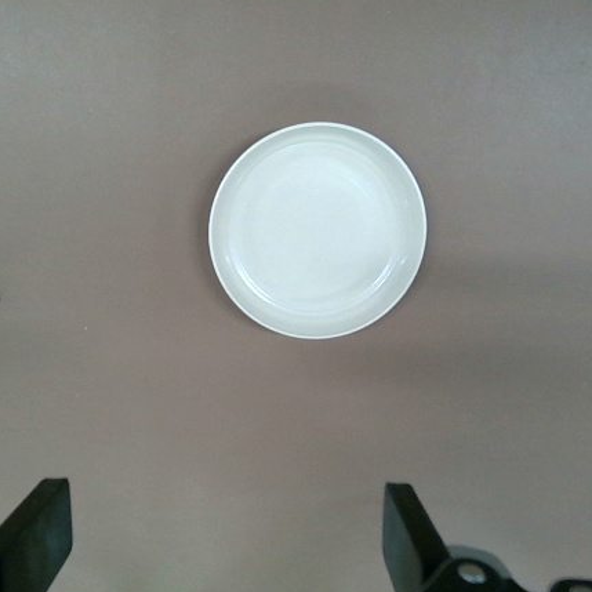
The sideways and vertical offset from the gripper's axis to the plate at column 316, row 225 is 6 centimetres right and 9 centimetres up.
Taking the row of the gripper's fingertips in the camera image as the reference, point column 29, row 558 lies below it.
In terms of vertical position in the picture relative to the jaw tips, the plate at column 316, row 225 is further up.
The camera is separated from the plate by 50 centimetres.
